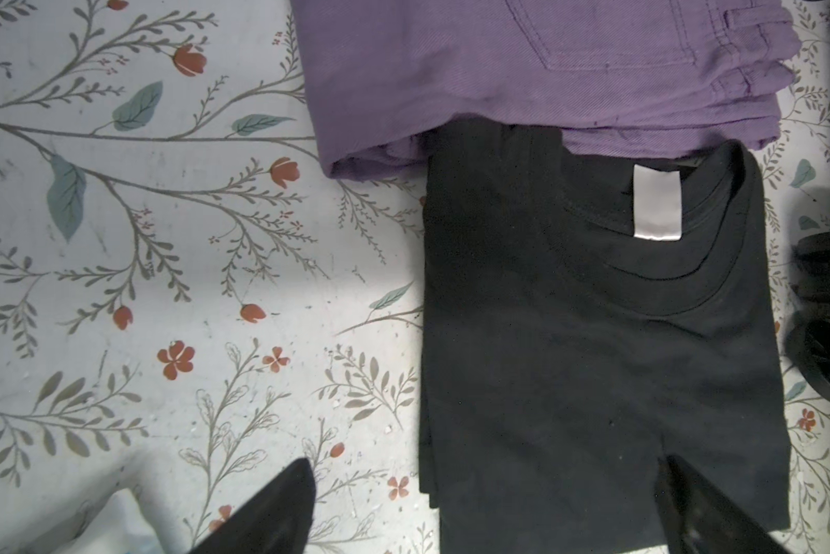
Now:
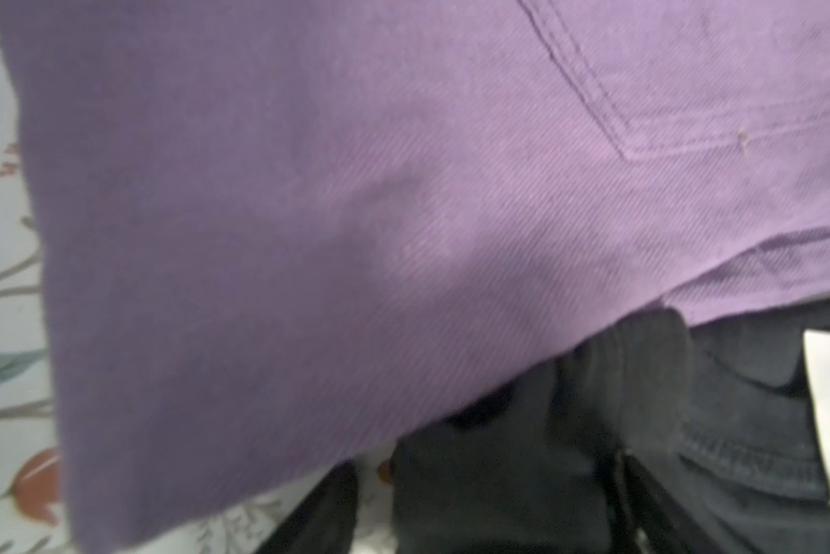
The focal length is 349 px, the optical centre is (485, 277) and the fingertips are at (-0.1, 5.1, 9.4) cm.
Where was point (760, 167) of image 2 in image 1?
[616, 82]
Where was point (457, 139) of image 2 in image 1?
[468, 43]
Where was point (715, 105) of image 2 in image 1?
[595, 50]
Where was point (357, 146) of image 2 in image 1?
[428, 37]
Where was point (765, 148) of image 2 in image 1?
[620, 73]
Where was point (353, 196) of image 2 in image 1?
[425, 56]
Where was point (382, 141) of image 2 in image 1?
[437, 36]
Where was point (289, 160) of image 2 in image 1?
[401, 40]
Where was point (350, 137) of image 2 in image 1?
[426, 33]
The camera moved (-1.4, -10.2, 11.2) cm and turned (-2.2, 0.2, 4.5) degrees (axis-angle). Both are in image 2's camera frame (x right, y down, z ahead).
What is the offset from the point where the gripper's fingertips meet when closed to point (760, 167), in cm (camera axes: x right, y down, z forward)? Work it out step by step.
Match in image 1: (616, 82)
Lens distortion: small
Corrected for the turn = (616, 82) rotated by (2.2, -0.2, -4.5) degrees = (601, 54)
Disparity in x = 601 - 760 = -159 px
Pixels from centre = 601 - 485 = 116 px
Depth = (focal length × move right - pixels from centre × move ahead) / disparity = (349 × (-1.4) - 116 × 11.2) / (-159) = (-488.6 - 1299.2) / (-159) = -1787.8 / (-159) = 11.2 cm
Right of the camera ≈ 8.8 cm
Down from the camera ≈ -3.3 cm
Offset = (right, down, depth) - fingertips = (8.8, -3.3, 11.2) - (-0.1, 5.1, 9.4) = (8.9, -8.4, 1.8) cm
If I closed now, would that point be between the fingertips? no
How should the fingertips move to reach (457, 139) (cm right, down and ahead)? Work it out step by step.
Match in image 1: (468, 43)
Lens distortion: small, but non-square pixels can throw off triangulation
Estimated depth ≈ 8.5 cm
Right of the camera ≈ -0.7 cm
Down from the camera ≈ -3.2 cm
Offset = (right, down, depth) - fingertips = (-0.7, -3.2, 8.5) - (-0.1, 5.1, 9.4) = (-0.6, -8.3, -0.9) cm
If I closed now, would that point be between the fingertips? no
